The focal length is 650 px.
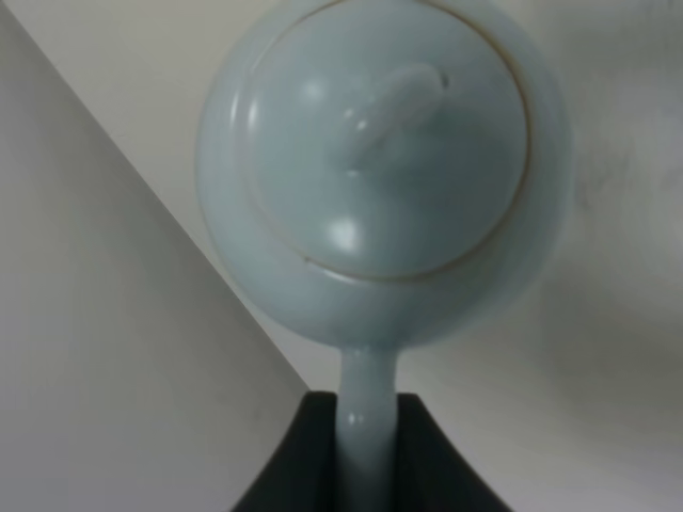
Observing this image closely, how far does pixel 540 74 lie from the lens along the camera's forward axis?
186 mm

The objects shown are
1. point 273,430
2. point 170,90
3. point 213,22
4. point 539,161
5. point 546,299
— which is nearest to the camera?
point 539,161

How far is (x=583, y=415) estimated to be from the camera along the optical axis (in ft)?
0.78

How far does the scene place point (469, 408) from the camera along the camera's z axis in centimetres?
27.6

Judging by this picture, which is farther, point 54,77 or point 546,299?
point 54,77

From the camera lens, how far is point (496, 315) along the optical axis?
0.24 meters

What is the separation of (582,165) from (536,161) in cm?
1.4

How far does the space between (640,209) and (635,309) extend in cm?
3.4

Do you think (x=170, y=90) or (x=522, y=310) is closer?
(x=522, y=310)

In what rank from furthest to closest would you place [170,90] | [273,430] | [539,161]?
[273,430] → [170,90] → [539,161]

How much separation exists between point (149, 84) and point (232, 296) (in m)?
0.12

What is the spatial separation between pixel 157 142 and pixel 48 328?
113mm

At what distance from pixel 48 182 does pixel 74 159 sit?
0.84 inches

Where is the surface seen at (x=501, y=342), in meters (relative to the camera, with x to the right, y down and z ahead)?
(0.061, 0.034, 0.247)

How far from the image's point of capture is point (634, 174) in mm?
184

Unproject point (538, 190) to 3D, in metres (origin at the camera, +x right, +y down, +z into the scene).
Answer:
(0.059, -0.019, 0.195)

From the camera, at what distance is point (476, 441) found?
28.2 centimetres

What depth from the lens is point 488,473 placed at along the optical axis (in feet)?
0.95

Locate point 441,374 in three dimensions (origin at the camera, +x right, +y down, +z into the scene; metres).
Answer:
(0.043, 0.052, 0.278)

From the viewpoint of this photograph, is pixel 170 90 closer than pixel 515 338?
No

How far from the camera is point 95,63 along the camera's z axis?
0.34 metres

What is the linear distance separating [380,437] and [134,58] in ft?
0.90

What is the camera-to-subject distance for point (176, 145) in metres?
0.33
